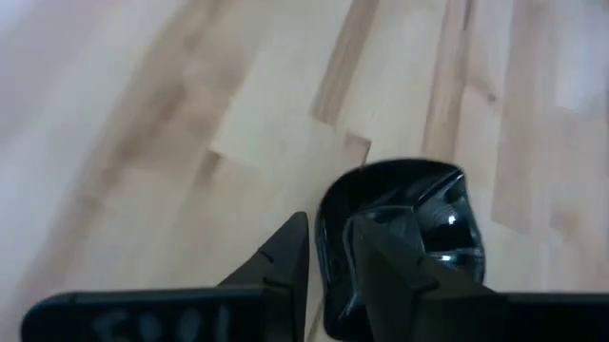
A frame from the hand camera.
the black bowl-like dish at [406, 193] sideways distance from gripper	Right by 4 centimetres.
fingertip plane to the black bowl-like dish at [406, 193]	4 centimetres.
